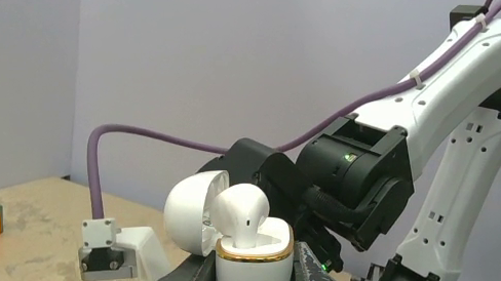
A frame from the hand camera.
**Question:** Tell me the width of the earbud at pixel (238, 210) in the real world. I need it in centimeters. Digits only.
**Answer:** 1.5

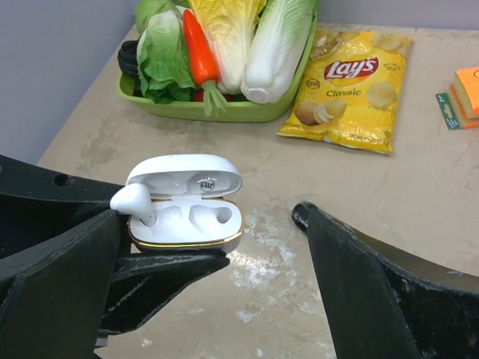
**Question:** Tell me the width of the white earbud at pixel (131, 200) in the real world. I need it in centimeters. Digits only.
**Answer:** 1.7

